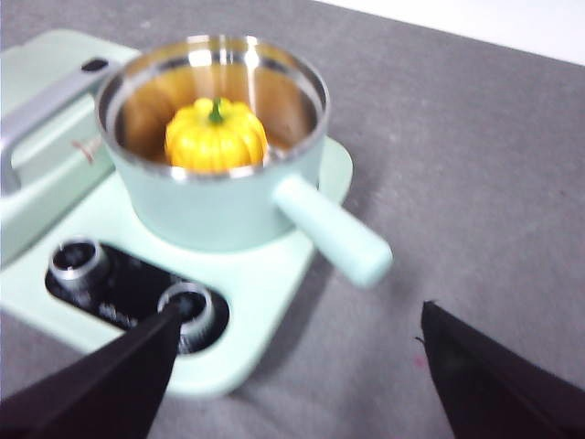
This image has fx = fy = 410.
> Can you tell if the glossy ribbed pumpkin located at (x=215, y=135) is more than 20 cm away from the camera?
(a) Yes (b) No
a
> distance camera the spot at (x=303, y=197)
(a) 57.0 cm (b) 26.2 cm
b
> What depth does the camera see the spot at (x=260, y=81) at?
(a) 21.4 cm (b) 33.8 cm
b
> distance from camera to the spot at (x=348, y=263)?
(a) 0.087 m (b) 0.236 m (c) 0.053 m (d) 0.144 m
b
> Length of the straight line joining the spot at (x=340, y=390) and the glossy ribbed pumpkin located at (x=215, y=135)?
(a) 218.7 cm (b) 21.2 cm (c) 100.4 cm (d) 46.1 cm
b
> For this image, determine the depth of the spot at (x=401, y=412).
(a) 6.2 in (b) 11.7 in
b
